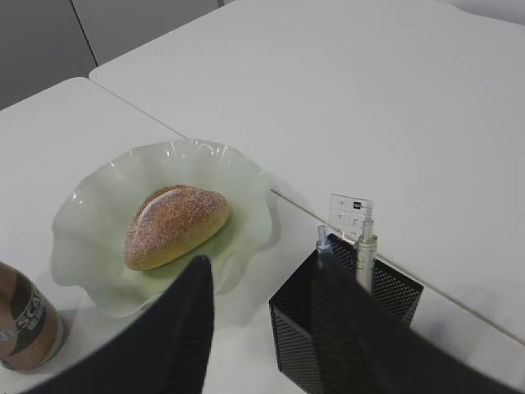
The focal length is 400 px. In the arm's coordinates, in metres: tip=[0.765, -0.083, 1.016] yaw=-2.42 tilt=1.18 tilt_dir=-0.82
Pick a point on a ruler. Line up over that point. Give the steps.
Ruler: pixel (352, 215)
Spot straight below the gripper: below the picture
Offset right in the picture ≈ 0.058 m
Offset up in the picture ≈ 0.106 m
Picture right, in the arm's axes = (cos(yaw), sin(yaw)) = (cos(-2.42), sin(-2.42)) = (-0.751, -0.661)
Picture up, in the arm's axes = (-sin(yaw), cos(yaw)) = (0.661, -0.751)
Move = offset right × picture right + offset up × picture up = 0.058 × (-0.751, -0.661) + 0.106 × (0.661, -0.751) = (0.027, -0.118) m
Goal = tip + move = (0.765, -0.083) + (0.027, -0.118) = (0.792, -0.201) m
Distance to move = √(0.027² + (-0.118)²) = 0.121 m
Lined up before the move (within 0.02 m)? 0.121 ≥ 0.02, so no
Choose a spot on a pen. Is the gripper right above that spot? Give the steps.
Pen: pixel (365, 247)
Spot straight below the gripper: below the picture
Offset right in the picture ≈ 0.060 m
Offset up in the picture ≈ 0.075 m
Picture right, in the arm's axes = (cos(yaw), sin(yaw)) = (cos(-2.42), sin(-2.42)) = (-0.751, -0.661)
Picture up, in the arm's axes = (-sin(yaw), cos(yaw)) = (0.661, -0.751)
Move = offset right × picture right + offset up × picture up = 0.060 × (-0.751, -0.661) + 0.075 × (0.661, -0.751) = (0.005, -0.096) m
Goal = tip + move = (0.765, -0.083) + (0.005, -0.096) = (0.770, -0.179) m
Distance to move = √(0.005² + (-0.096)²) = 0.096 m
Lined up (within 0.02 m)? 0.096 ≥ 0.02, so no
